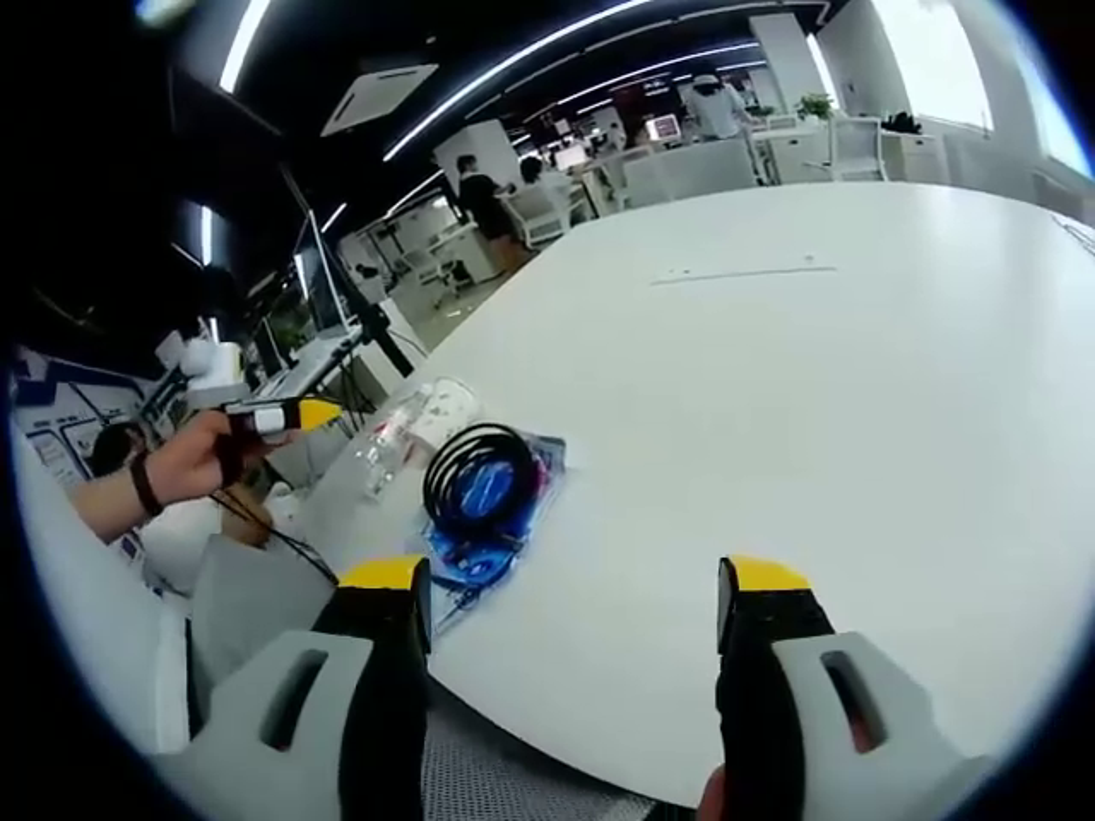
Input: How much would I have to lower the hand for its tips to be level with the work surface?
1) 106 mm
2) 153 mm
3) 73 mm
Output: 1) 106 mm
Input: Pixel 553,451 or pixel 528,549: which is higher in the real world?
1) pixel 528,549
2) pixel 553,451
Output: 2) pixel 553,451
